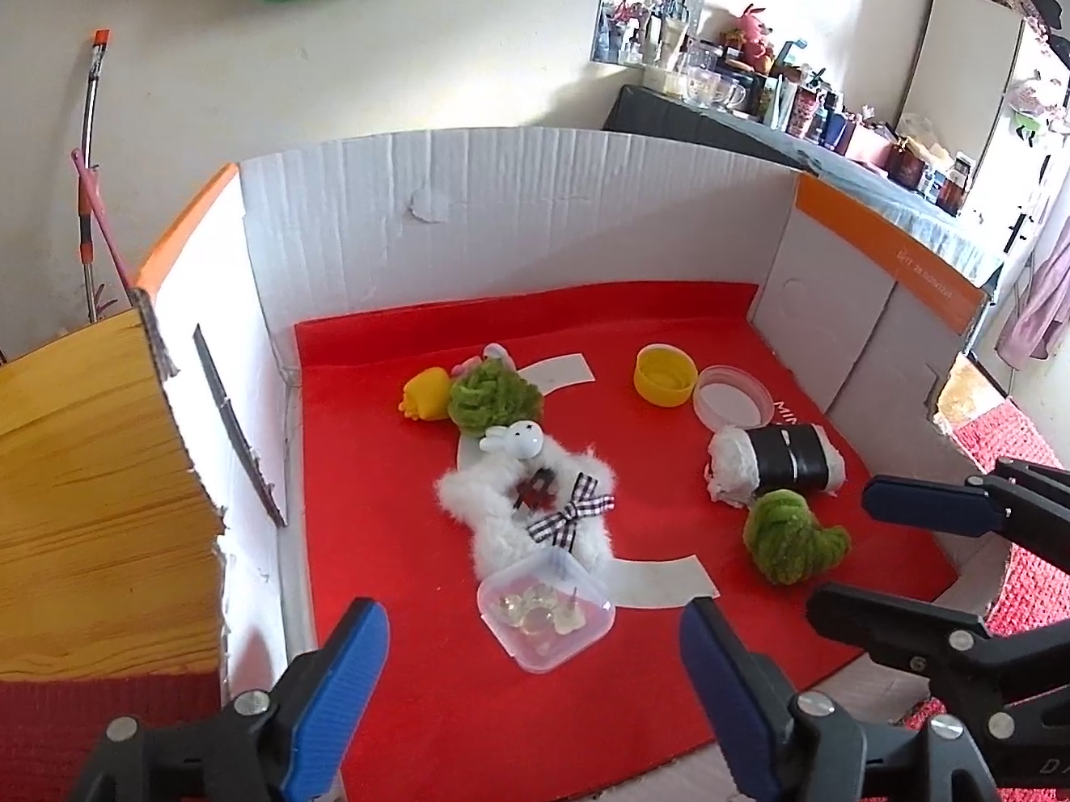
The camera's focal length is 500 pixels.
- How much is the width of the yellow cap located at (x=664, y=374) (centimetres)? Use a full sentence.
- A grasp on the yellow cap located at (x=664, y=374) requires a jaw opening of about 3.1 cm.
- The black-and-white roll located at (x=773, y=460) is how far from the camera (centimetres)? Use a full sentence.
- The z-distance from the camera to the black-and-white roll located at (x=773, y=460) is 18.3 cm.
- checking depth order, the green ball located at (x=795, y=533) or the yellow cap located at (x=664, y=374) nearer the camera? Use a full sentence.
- Between the green ball located at (x=795, y=533) and the yellow cap located at (x=664, y=374), the one closer to the camera is the green ball.
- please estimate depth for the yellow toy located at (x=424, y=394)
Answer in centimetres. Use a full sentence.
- The yellow toy located at (x=424, y=394) has a depth from the camera of 19.4 cm.
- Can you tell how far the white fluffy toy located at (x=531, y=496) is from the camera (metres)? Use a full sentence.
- The white fluffy toy located at (x=531, y=496) has a depth from the camera of 0.172 m.
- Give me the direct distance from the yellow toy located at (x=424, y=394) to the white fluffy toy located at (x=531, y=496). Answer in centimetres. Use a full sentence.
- In the real scene, the yellow toy located at (x=424, y=394) and the white fluffy toy located at (x=531, y=496) are separated by 6.3 cm, point to point.
